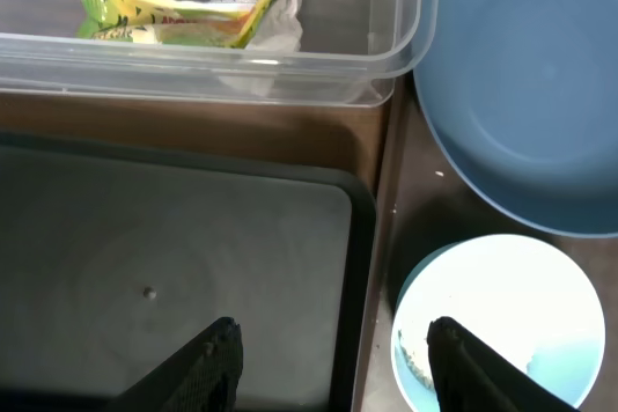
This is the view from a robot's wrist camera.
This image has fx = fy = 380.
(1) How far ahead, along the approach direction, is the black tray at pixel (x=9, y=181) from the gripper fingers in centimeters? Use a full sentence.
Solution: Along the tool axis, the black tray sits beyond the tool tip by 14.5cm.
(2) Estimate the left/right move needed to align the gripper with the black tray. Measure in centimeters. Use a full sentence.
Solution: The left-right offset of the black tray with respect to the end effector is 20.2cm left.
